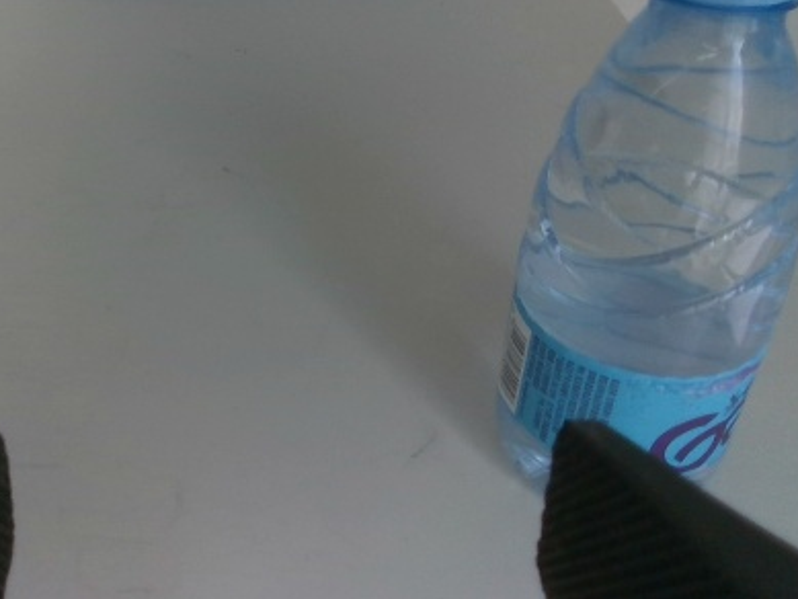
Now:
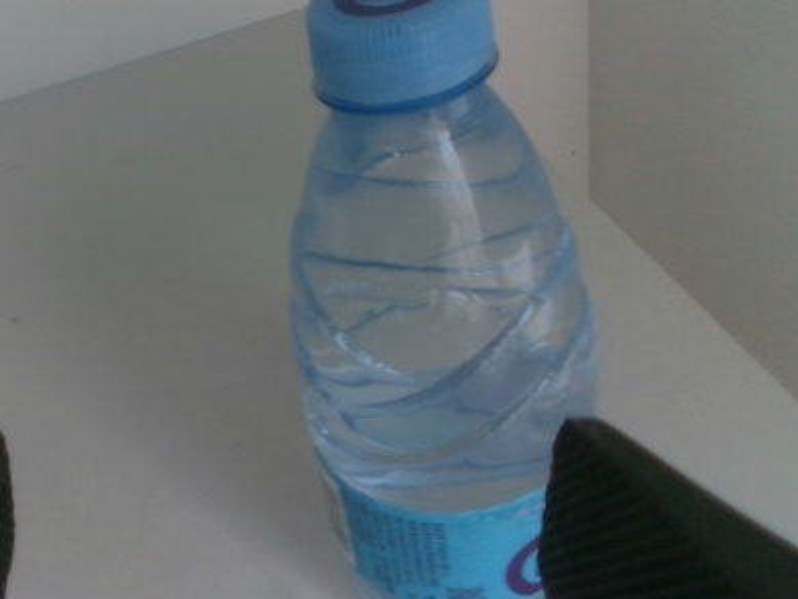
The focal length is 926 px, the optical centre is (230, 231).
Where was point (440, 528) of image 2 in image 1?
[615, 384]
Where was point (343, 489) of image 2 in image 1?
[535, 334]
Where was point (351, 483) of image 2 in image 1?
[546, 327]
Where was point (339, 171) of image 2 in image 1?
[637, 56]
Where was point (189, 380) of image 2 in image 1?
[372, 256]
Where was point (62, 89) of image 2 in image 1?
out of view
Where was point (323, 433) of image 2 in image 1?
[529, 285]
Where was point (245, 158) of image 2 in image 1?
[452, 97]
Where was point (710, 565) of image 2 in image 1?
on the gripper
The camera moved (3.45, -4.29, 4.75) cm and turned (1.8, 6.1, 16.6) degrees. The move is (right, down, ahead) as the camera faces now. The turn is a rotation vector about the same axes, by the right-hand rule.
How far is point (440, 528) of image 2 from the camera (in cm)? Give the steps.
Same point in image 1: (615, 384)
Lens distortion: small
Without the rotation = (615, 384) rotated by (-1.8, -6.1, -16.6) degrees = (537, 308)
Disparity in y = 308 - 528 = -220 px
Pixels from centre = 308 - 231 = 77 px
Depth = (focal length * move down - pixels from centre * move ahead) / disparity = (926 * (-4.29) - 77 * 4.75) / (-220) = (-3972.54 - 365.75) / (-220) = -4338.29 / (-220) = 19.7 cm
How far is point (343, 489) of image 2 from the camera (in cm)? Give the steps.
Same point in image 1: (535, 334)
Lens distortion: small
Without the rotation = (535, 334) rotated by (-1.8, -6.1, -16.6) degrees = (451, 285)
Disparity in y = 285 - 489 = -204 px
Pixels from centre = 285 - 231 = 54 px
Depth = (focal length * move down - pixels from centre * move ahead) / disparity = (926 * (-4.29) - 54 * 4.75) / (-204) = (-3972.54 - 256.5) / (-204) = -4229.04 / (-204) = 20.7 cm
